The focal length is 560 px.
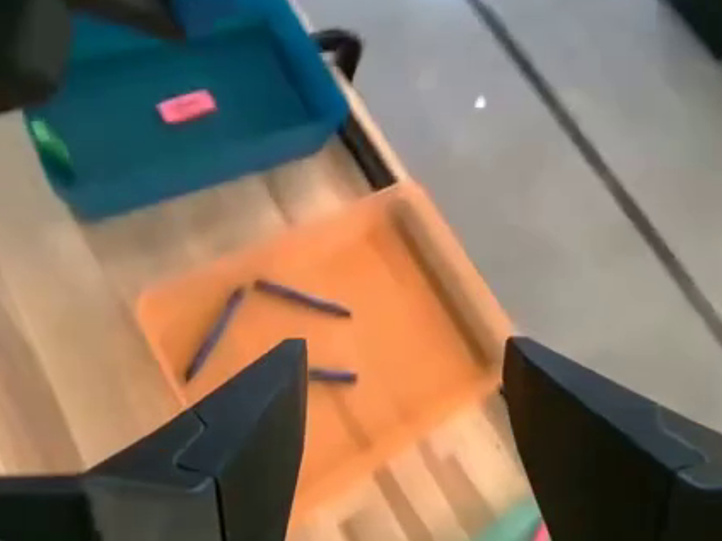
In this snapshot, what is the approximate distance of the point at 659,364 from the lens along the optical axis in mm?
1764

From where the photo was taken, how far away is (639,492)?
0.064 metres

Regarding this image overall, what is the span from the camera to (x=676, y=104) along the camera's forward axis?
2.344 meters

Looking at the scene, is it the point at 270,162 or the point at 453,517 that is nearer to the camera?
the point at 453,517

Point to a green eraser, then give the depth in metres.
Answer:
[53,149], 0.462 metres

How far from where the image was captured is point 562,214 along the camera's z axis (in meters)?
1.900

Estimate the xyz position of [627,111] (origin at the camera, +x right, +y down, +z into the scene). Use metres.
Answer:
(1.078, -0.643, 2.224)

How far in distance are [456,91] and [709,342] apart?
1.225 meters

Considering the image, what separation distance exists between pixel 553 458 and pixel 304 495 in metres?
0.376

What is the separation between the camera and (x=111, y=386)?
0.415 meters

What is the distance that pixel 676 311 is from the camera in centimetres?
187.9

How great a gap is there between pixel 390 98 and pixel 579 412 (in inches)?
74.98

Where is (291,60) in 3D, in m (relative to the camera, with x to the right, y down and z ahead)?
(-0.075, -0.225, 0.589)

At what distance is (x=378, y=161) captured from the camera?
1.845 ft

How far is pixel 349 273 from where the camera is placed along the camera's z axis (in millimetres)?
511

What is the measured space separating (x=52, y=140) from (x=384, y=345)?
0.338 meters

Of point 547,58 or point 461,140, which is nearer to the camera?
point 461,140

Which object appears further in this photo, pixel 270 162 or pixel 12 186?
pixel 270 162
